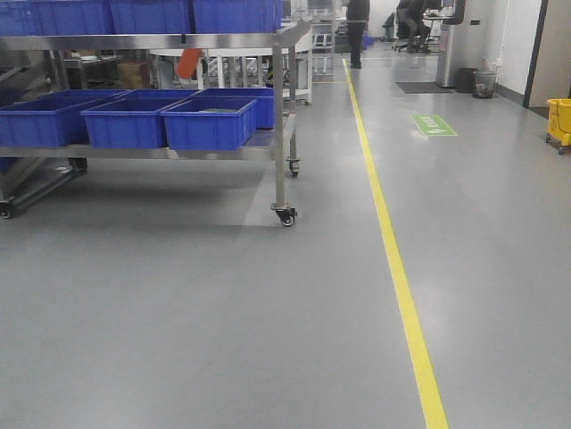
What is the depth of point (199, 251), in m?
1.96
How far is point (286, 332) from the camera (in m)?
1.46
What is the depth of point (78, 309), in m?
1.61
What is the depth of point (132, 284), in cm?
177.1
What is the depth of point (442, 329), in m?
1.44
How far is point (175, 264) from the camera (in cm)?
184.4
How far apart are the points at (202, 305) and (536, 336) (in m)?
1.12
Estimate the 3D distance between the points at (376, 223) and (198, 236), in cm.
87.6
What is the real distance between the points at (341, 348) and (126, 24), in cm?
171.7
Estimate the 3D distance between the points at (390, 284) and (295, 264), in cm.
40.1
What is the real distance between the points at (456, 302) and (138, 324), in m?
1.12
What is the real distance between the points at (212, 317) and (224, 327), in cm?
7.2
